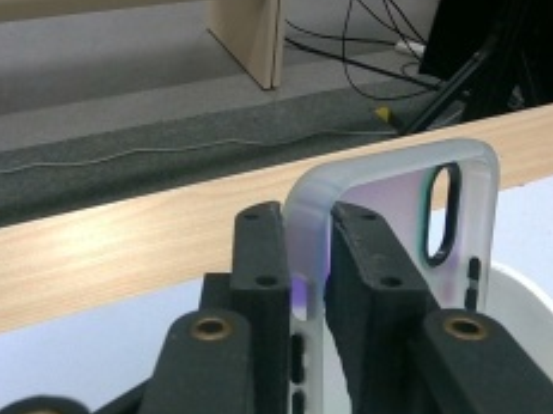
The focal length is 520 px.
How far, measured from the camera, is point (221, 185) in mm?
364

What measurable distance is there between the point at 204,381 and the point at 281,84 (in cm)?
176.8

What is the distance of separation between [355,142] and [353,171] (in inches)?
57.70

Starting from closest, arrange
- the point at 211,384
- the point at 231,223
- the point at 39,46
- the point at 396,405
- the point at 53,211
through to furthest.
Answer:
1. the point at 211,384
2. the point at 396,405
3. the point at 231,223
4. the point at 53,211
5. the point at 39,46

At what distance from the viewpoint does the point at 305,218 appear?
105 millimetres

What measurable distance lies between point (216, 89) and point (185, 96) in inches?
4.34

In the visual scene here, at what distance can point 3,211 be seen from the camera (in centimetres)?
125.3

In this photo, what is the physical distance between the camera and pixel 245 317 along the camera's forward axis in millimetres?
81

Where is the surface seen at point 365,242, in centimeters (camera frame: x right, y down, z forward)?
(1.5, 0.6, 9.0)

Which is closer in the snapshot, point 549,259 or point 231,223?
point 549,259

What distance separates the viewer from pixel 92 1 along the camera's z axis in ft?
4.337

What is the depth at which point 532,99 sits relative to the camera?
139.1cm

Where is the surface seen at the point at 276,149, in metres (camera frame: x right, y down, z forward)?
(-0.001, -0.165, 1.503)

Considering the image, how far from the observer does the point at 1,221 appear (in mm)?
1230

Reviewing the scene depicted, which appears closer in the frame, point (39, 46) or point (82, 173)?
point (82, 173)

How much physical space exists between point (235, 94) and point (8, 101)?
2.360 feet

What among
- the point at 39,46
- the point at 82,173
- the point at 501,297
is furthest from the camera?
the point at 39,46

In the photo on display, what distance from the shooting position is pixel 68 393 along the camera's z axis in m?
0.221

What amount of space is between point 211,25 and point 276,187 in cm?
178.6

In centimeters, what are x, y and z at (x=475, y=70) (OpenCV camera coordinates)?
(52.8, -36.3, 139.7)

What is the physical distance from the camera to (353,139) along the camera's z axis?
1.560 metres

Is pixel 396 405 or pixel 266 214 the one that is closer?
pixel 396 405

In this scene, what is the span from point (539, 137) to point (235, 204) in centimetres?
26.0
